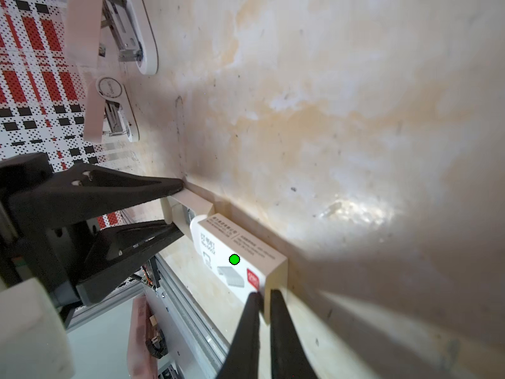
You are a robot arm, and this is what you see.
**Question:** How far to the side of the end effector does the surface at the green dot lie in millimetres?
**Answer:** 12 millimeters left.

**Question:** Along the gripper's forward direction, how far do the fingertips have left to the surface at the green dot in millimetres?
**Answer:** 14 millimeters.

